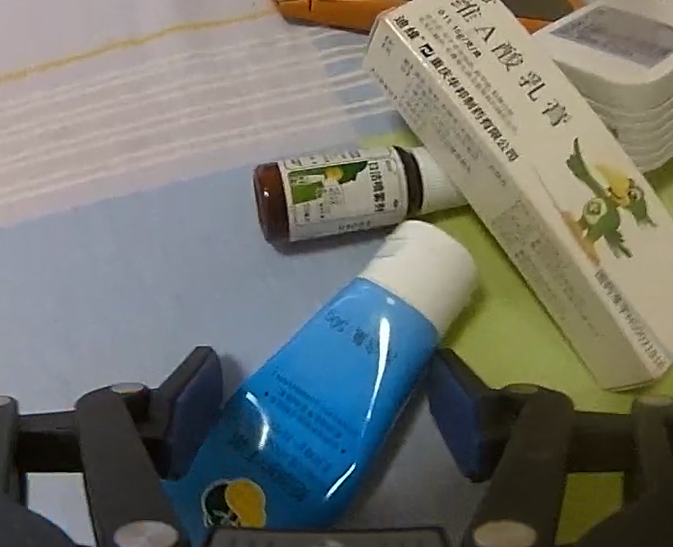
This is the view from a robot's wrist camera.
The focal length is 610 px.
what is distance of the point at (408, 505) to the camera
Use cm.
15.6 centimetres
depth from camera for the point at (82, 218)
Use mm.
195 millimetres
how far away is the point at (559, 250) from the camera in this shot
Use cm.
15.3 centimetres
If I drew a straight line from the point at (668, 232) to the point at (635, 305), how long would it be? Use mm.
26 millimetres
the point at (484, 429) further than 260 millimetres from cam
nope
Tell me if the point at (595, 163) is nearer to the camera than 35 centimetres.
yep
